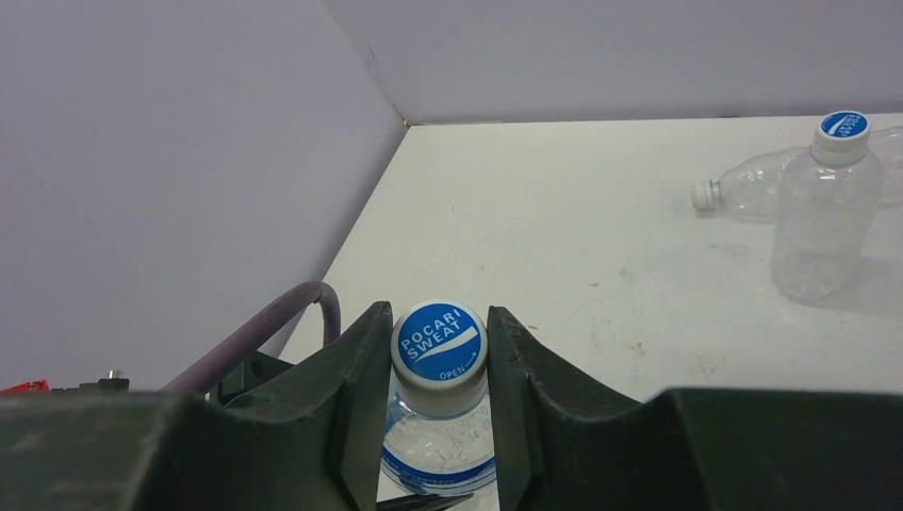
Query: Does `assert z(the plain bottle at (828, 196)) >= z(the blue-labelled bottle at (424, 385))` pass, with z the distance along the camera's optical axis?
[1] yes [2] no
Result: 1
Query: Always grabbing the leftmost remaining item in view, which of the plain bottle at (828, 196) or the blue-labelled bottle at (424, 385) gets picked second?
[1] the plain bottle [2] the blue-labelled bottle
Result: 1
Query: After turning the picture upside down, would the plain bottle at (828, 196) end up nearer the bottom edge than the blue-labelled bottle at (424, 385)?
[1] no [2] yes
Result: 2
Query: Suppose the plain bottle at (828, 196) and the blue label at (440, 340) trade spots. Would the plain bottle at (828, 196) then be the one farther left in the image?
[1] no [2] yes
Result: 2
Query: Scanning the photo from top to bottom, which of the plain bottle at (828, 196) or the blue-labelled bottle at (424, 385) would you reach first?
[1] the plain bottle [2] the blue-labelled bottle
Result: 1
